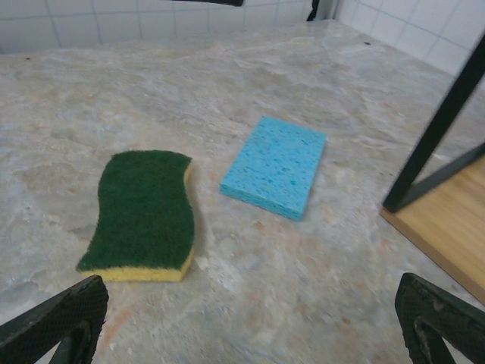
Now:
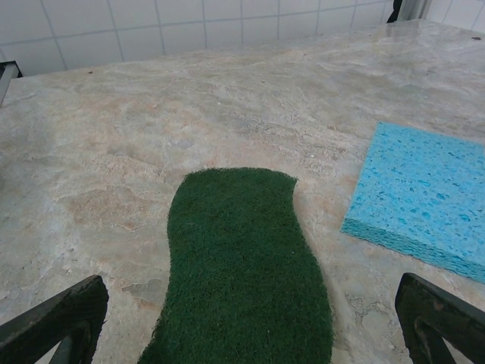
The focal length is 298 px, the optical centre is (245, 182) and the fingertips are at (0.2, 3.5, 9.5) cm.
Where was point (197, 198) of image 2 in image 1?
[119, 171]
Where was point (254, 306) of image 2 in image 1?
[147, 231]
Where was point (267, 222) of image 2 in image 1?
[163, 186]
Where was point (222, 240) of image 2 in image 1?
[132, 197]
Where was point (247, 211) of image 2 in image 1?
[151, 179]
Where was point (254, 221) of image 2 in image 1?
[155, 185]
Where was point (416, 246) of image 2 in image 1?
[259, 200]
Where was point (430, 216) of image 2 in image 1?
[272, 182]
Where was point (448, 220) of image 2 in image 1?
[282, 184]
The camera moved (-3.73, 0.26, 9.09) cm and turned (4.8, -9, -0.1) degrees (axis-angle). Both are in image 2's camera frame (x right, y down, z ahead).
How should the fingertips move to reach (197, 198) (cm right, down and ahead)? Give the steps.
Same point in image 1: (119, 171)
Lens distortion: small
Corrected for the turn = (119, 171) rotated by (-4.8, 9, 0.1) degrees = (171, 196)
Shift in x = 171 - 197 = -26 px
Pixels from centre = 171 - 245 = -74 px
Depth = (focal length × move right - pixels from centre × move ahead) / shift = (298 × (-3.73) - (-74) × 9.09) / (-26) = (-1111.54 - (-672.66)) / (-26) = -438.88 / (-26) = 16.9 cm
Right of the camera = (x - centre x) × depth / focal length = (197 - 245) × 16.9 / 298 = -2.7 cm
Down from the camera = (y - centre y) × depth / focal length = (198 - 182) × 16.9 / 298 = 0.9 cm
Offset = (right, down, depth) - fingertips = (-2.7, 0.9, 16.9) - (0.2, 3.5, 9.5) = (-2.9, -2.6, 7.4) cm
Between the fingers? no
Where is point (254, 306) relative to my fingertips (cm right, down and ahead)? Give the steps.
Same point in image 1: (147, 231)
Lens distortion: small
Corrected for the turn = (147, 231) rotated by (-4.8, 9, 0.1) degrees = (195, 255)
Shift in x = 195 - 254 = -59 px
Pixels from centre = 195 - 245 = -50 px
Depth = (focal length × move right - pixels from centre × move ahead) / shift = (298 × (-3.73) - (-50) × 9.09) / (-59) = (-1111.54 - (-454.5)) / (-59) = -657.04 / (-59) = 11.1 cm
Right of the camera = (x - centre x) × depth / focal length = (254 - 245) × 11.1 / 298 = 0.3 cm
Down from the camera = (y - centre y) × depth / focal length = (306 - 182) × 11.1 / 298 = 4.6 cm
Offset = (right, down, depth) - fingertips = (0.3, 4.6, 11.1) - (0.2, 3.5, 9.5) = (0.1, 1.1, 1.6) cm
Between the fingers? maybe
